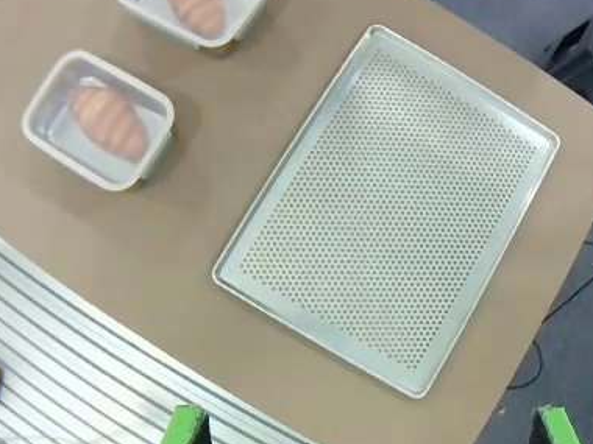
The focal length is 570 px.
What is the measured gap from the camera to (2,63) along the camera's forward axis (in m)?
0.750

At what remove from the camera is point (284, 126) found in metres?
0.730

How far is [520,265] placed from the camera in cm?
70.1

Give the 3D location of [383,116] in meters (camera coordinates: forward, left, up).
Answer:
(0.729, -0.112, 0.141)

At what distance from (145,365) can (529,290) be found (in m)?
0.566

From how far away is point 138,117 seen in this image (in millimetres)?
724

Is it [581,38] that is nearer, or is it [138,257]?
[138,257]

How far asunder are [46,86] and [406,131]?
1.573 ft

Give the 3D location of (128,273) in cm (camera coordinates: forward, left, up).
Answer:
(70.6, 21.7, -6.3)

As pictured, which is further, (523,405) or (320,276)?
(523,405)

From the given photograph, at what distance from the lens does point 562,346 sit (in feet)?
5.101

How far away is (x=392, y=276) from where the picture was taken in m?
0.700

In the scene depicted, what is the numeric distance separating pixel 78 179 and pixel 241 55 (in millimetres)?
274

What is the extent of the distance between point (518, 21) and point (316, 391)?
5.068 ft

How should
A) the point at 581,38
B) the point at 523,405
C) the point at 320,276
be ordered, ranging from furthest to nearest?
the point at 523,405 > the point at 581,38 > the point at 320,276

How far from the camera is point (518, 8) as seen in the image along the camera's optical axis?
5.654ft

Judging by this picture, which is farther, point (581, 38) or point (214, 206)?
point (581, 38)

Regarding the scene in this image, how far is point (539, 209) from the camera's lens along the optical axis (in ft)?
2.330

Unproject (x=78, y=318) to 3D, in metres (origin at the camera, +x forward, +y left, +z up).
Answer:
(0.828, 0.342, -0.144)

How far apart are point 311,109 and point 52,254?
15.52 inches

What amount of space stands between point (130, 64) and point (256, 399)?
48.0cm

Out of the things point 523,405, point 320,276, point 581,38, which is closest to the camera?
point 320,276

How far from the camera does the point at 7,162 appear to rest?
0.729 m
